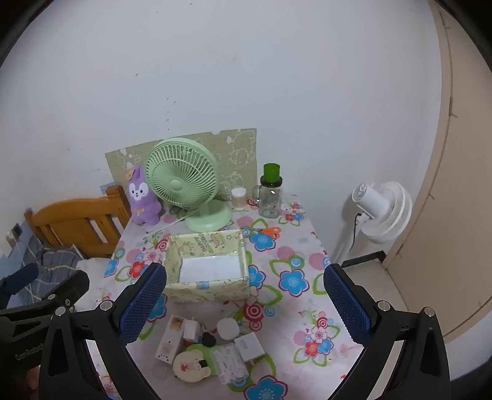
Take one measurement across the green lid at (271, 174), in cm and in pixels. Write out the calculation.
Real span ≈ 6.3 cm
Edges: (271, 163), (271, 183)
Span in pixels = 183 − 163 = 20 px
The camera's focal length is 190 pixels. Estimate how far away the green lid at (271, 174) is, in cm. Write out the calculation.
Distance from the camera = focal length × real span ÷ span in pixels = 190 × 6.3 ÷ 20 = 59.9 cm
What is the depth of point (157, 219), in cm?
66.9
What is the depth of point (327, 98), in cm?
54.9
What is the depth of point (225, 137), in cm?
61.8
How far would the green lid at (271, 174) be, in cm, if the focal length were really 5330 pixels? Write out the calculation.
Distance from the camera = focal length × real span ÷ span in pixels = 5330 × 6.3 ÷ 20 = 1679.0 cm
